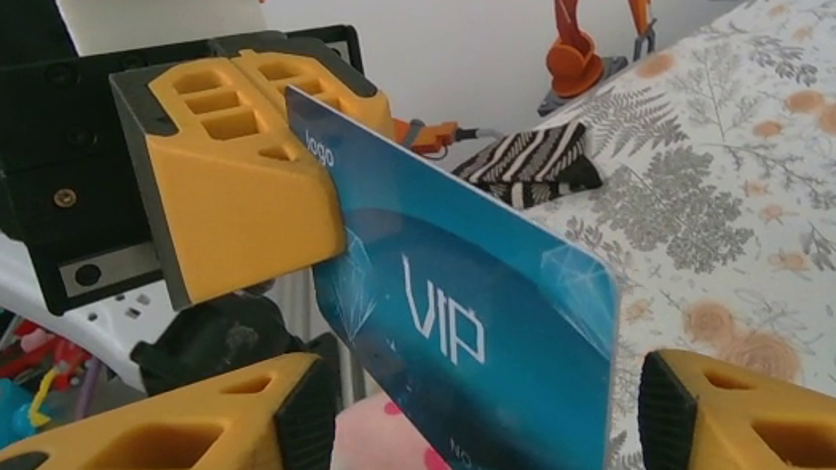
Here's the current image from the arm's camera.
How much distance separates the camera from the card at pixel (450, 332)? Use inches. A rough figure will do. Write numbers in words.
four inches
